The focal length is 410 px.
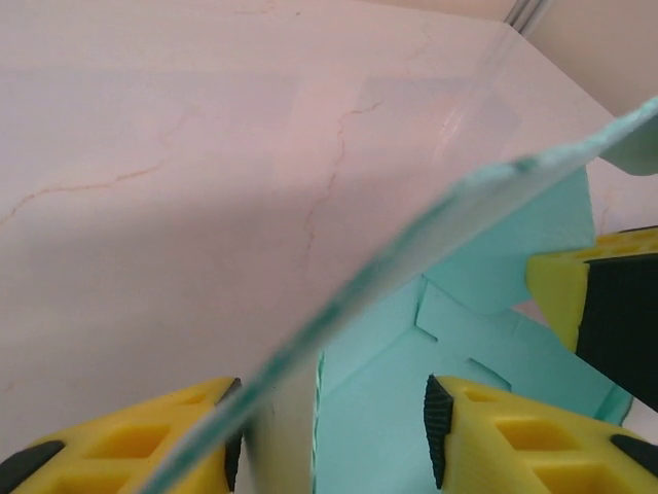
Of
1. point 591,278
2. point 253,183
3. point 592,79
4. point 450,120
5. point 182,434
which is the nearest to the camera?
point 182,434

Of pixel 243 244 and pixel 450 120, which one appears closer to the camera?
pixel 243 244

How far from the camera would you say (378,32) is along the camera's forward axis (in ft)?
1.620

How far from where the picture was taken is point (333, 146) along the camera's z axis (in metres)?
0.326

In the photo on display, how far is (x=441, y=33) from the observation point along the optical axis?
56.1cm

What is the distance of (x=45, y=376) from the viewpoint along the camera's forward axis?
16.9 cm

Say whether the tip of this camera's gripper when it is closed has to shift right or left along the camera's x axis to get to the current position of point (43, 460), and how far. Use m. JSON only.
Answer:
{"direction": "left", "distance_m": 0.043}

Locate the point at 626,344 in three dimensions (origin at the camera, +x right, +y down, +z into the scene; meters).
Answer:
(0.098, 0.032, 0.132)

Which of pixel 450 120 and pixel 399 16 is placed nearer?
pixel 450 120

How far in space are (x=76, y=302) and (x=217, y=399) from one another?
0.150m

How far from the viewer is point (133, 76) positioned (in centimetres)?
30.1

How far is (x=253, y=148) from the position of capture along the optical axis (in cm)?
29.5

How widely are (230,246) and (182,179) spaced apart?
0.192 feet

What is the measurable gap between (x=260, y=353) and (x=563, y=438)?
15.9 centimetres

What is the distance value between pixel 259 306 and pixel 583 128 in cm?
50.8

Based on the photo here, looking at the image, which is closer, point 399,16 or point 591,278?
point 591,278

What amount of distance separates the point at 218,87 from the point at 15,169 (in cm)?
15.8

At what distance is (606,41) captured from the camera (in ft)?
2.051

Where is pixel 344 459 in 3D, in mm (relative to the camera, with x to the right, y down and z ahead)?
(7, 98, 185)

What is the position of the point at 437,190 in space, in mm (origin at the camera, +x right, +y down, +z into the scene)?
(89, -46, 334)

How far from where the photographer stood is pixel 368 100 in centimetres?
38.8

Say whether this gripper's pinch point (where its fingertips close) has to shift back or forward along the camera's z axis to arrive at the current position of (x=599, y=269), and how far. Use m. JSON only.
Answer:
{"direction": "forward", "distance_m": 0.039}

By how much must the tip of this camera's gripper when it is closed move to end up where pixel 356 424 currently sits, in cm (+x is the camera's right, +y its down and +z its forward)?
(1.1, 5.2, 10.3)

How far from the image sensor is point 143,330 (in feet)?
0.632

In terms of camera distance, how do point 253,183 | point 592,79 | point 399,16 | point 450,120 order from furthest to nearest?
point 592,79, point 399,16, point 450,120, point 253,183

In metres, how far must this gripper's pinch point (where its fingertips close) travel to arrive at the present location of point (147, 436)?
0.041

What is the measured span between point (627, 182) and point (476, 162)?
220 millimetres
